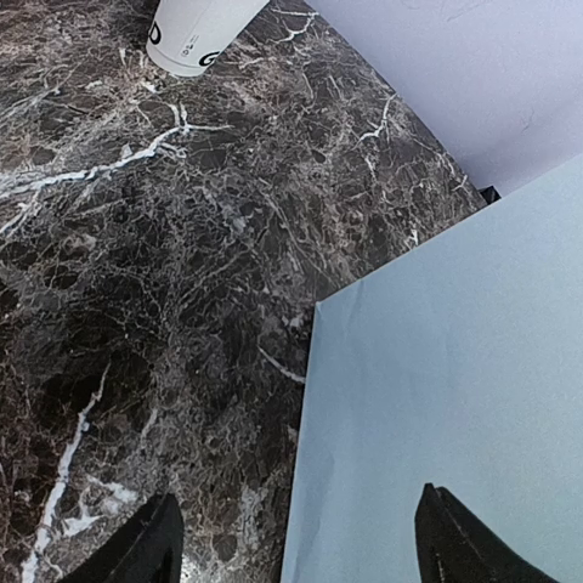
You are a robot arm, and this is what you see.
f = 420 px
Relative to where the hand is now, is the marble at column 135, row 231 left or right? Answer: Left!
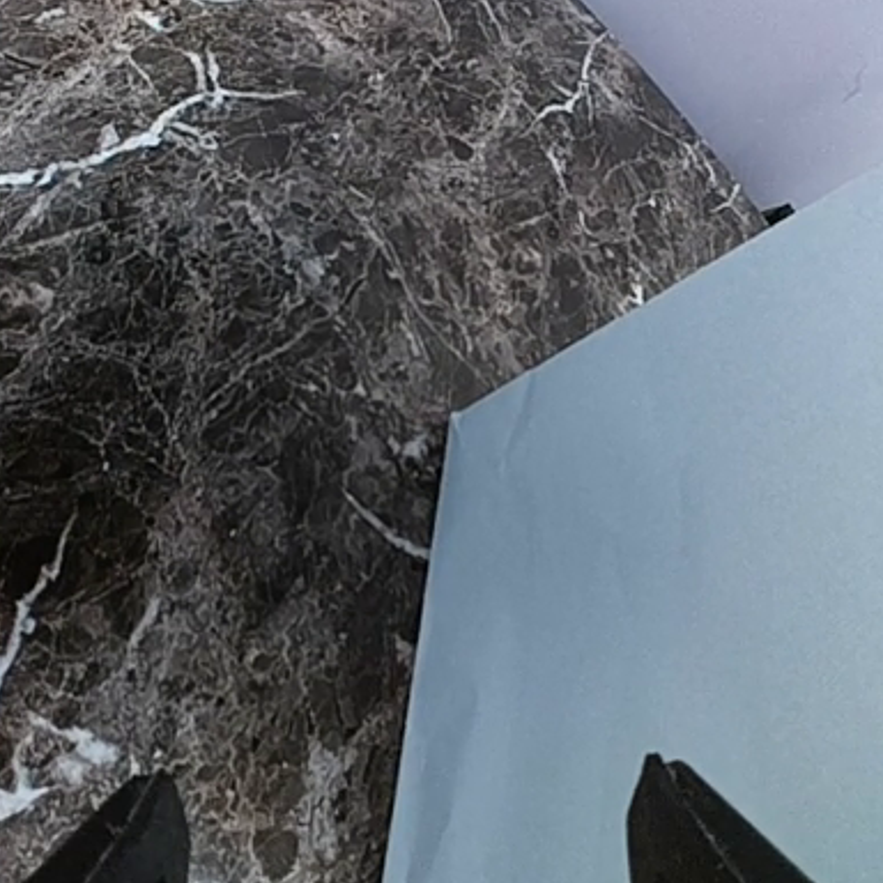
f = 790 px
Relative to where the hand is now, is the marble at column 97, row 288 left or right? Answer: Left!
